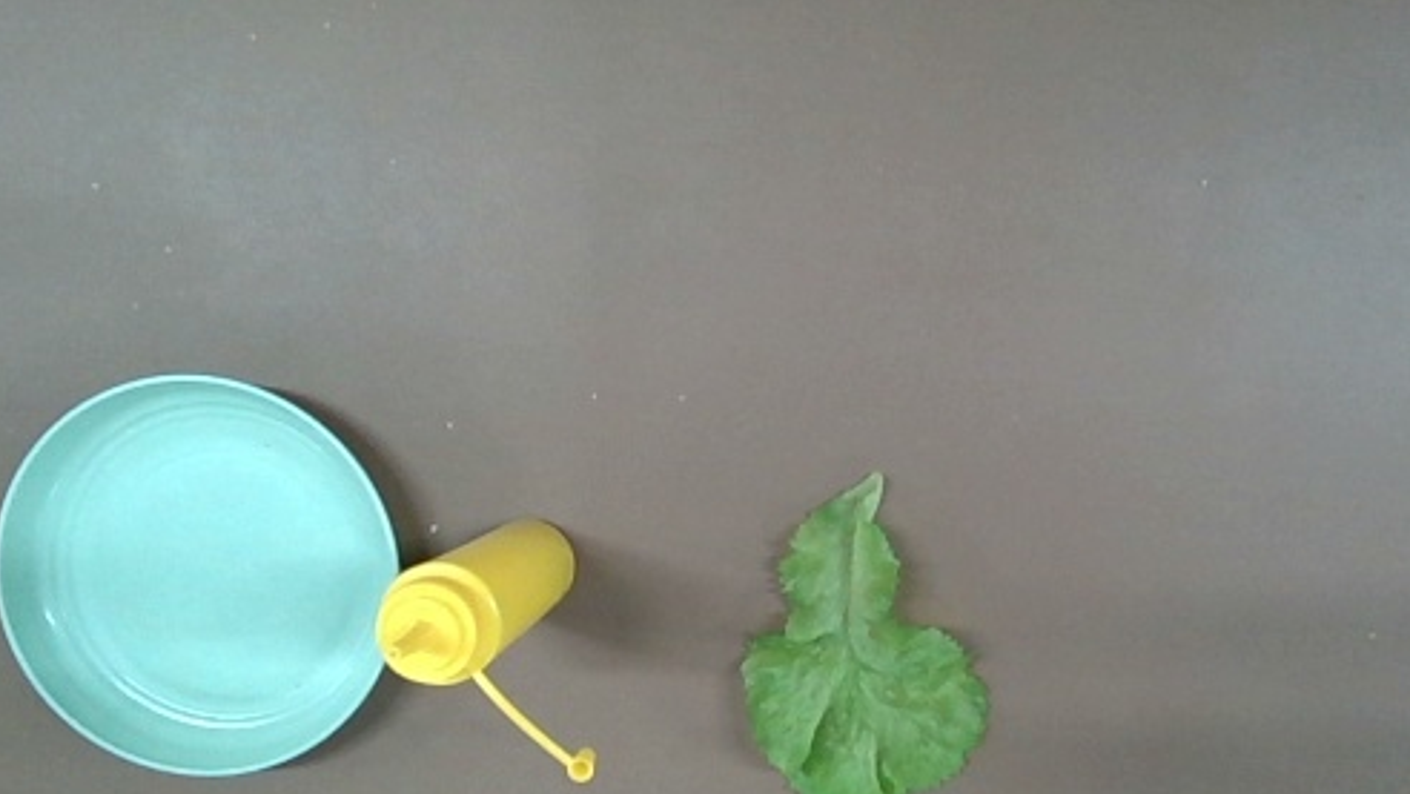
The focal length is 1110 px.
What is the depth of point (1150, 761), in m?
0.57
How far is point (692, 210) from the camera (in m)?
0.54
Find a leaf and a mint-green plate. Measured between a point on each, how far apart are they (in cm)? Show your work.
Leaf: at (869, 700), depth: about 55.4 cm
Mint-green plate: at (193, 543), depth: about 55.3 cm
Gap in the image plane: about 34.8 cm
Depth gap = 55.4 - 55.3 = 0.1 cm
Total distance = sqrt(gap in the image plane^2 + depth gap^2) = sqrt(34.8^2 + 0.1^2) = 34.8 cm
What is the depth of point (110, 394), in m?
0.53
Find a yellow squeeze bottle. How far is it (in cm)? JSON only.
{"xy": [468, 600], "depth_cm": 41.2}
